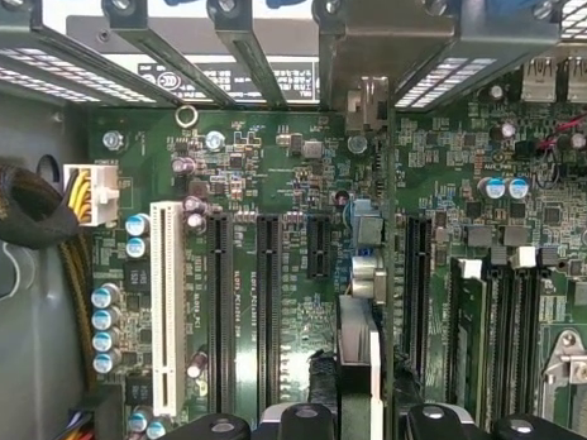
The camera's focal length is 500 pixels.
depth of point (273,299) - 21 cm
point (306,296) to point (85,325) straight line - 9 cm
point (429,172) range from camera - 20 cm
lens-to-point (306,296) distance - 21 cm
